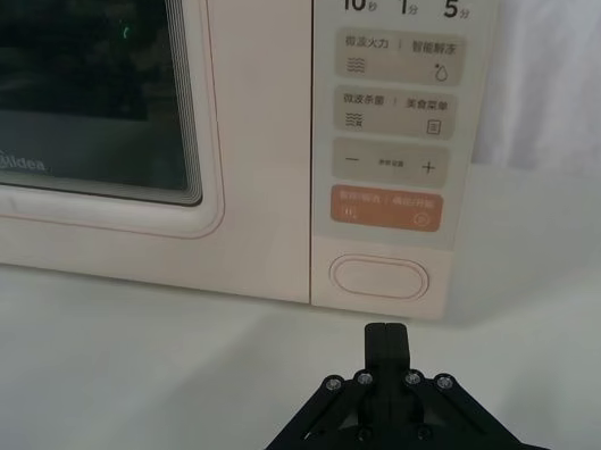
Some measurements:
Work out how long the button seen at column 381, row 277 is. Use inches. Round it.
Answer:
I'd put the button seen at column 381, row 277 at 2 inches.
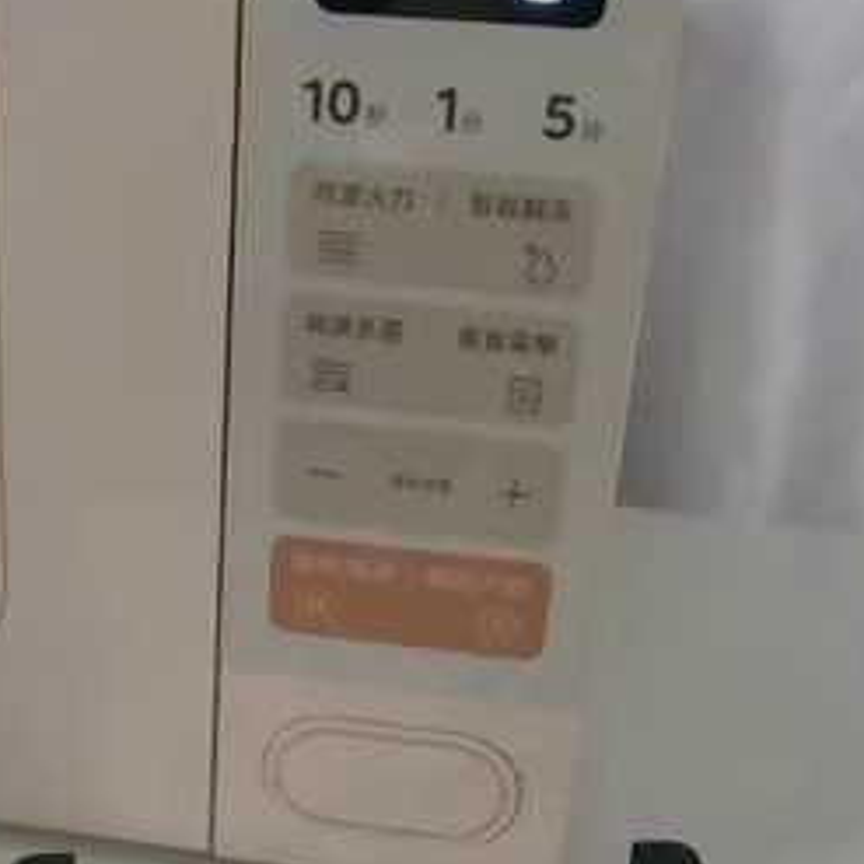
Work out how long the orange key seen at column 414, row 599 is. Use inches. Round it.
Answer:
I'd put the orange key seen at column 414, row 599 at 2 inches.
